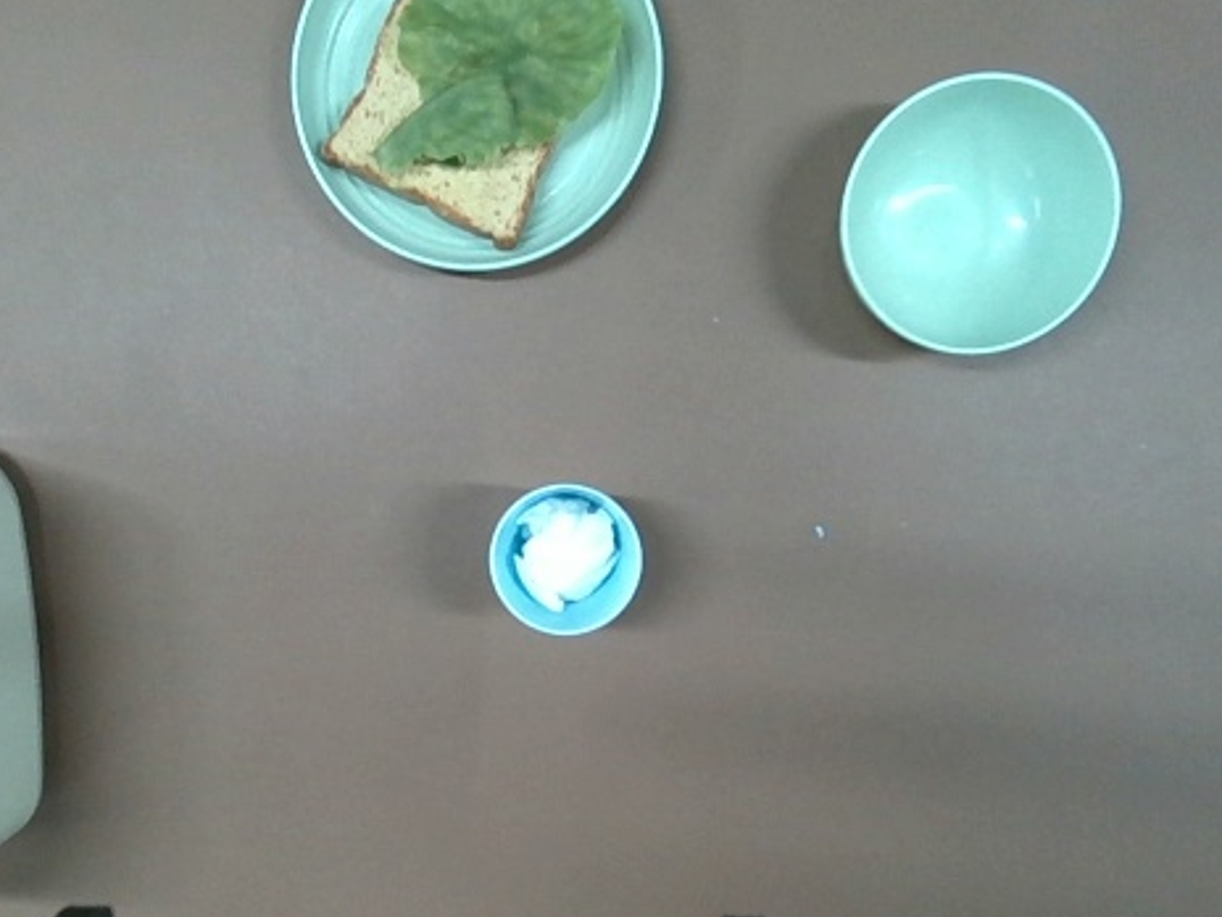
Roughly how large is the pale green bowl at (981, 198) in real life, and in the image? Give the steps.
Physical size ≈ 13.7 cm
Edges: (841, 213), (1120, 213)
Apparent size = 1120 - 841 = 279 px
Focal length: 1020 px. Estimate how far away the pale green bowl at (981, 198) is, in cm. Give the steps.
Distance from the camera = focal length · physical size / apparent size = 1020 · 13.7 / 279 = 50.1 cm
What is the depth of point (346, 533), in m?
0.61
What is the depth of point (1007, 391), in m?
0.57
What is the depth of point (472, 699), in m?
0.62
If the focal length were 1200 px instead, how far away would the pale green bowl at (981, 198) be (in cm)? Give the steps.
Distance from the camera = focal length · physical size / apparent size = 1200 · 13.7 / 279 = 58.9 cm
